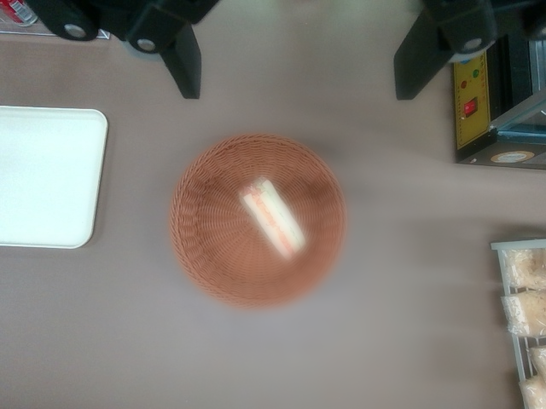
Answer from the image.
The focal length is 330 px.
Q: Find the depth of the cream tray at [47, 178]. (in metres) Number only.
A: 0.609
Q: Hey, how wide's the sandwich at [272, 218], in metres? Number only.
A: 0.052
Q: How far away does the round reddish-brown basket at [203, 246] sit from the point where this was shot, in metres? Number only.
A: 0.575
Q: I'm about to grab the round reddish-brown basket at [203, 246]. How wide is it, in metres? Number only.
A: 0.291
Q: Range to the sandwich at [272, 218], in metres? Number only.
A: 0.499
